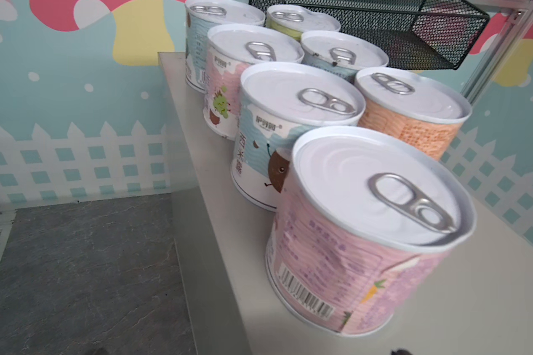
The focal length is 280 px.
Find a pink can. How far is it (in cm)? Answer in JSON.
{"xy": [375, 213], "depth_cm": 10.3}
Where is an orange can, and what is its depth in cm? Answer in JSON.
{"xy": [417, 110], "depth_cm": 17.4}
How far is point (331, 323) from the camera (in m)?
0.13
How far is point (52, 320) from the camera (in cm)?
45.4
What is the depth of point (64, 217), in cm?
59.2
